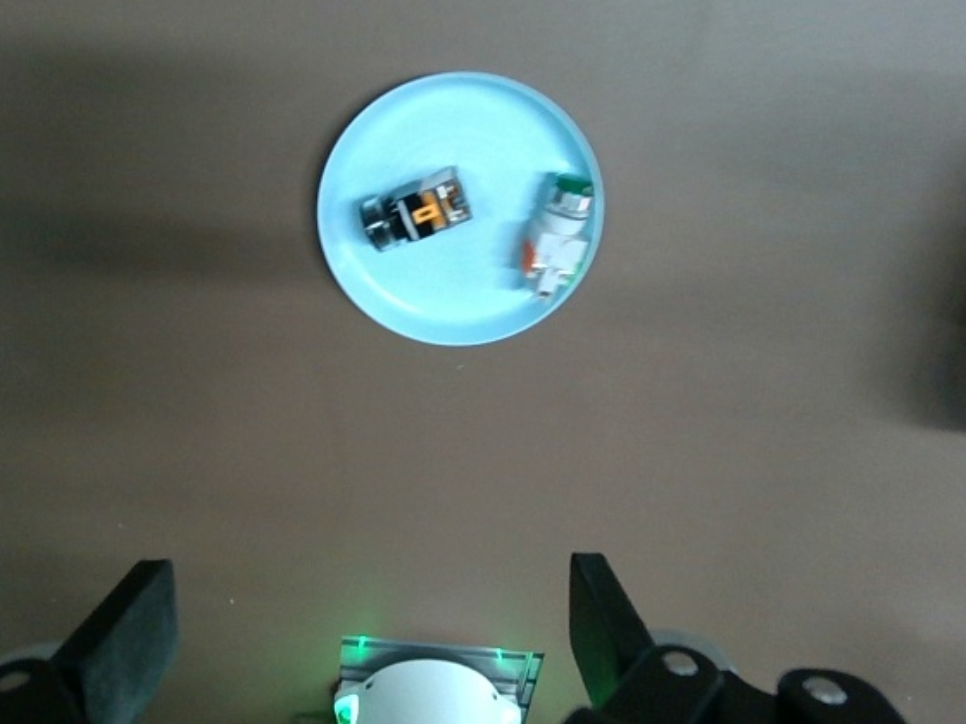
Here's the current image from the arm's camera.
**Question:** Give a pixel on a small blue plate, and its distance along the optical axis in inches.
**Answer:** (432, 302), 18.9 inches

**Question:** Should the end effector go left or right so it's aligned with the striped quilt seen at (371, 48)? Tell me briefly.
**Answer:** I'd need a view that shows the striped quilt, and this one doesn't.

